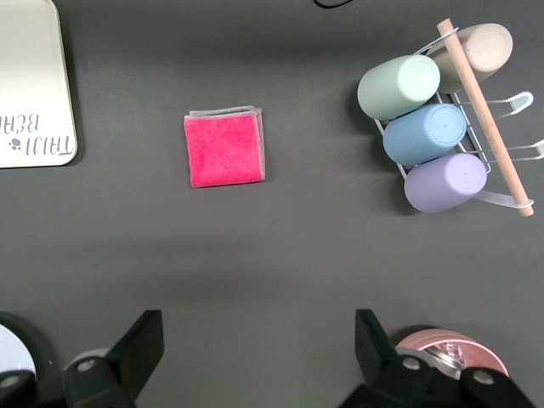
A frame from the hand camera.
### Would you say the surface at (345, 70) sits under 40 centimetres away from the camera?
No.

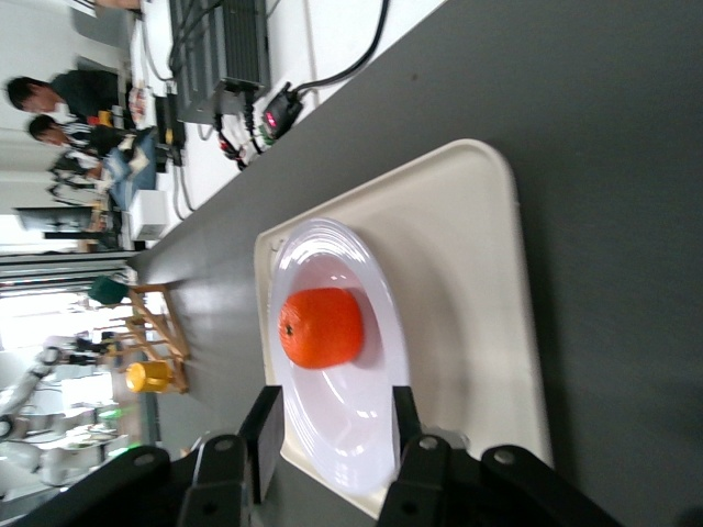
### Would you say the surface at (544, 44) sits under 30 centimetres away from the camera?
Yes.

